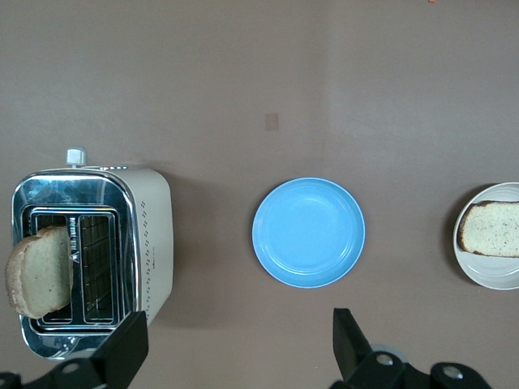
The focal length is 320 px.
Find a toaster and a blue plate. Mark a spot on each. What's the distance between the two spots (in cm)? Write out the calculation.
Toaster: pixel (114, 210), depth ≈ 38.1 cm
Blue plate: pixel (309, 230), depth ≈ 56.8 cm
Gap across the image ≈ 26.8 cm
Depth gap = 56.8 - 38.1 = 18.7 cm
Straight-line distance = √(gap across the image² + depth gap²) = √(26.8² + 18.7²) = 32.7 cm
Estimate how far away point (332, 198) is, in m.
0.558
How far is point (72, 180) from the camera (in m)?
0.375
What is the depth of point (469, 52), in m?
0.544
